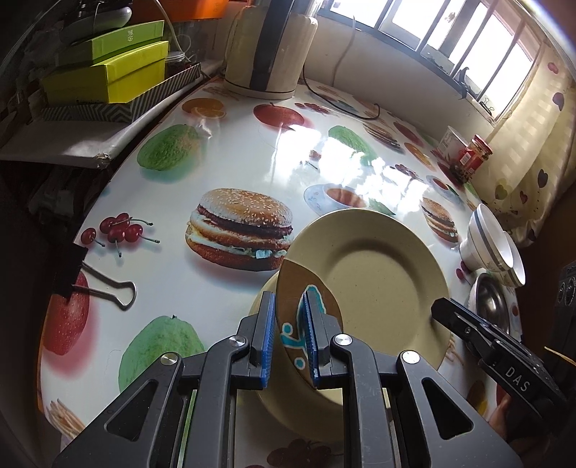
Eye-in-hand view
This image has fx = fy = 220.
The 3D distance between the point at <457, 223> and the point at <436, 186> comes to 9.0 cm.
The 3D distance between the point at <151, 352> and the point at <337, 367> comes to 13.0 cm.
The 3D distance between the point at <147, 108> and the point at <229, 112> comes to 13.7 cm.
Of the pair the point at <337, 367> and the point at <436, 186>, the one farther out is the point at <436, 186>.
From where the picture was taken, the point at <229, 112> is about 28.3 cm away.
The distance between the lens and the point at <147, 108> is 24.8 cm.
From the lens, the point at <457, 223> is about 31.6 cm away.
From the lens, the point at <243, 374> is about 6.5 cm away.
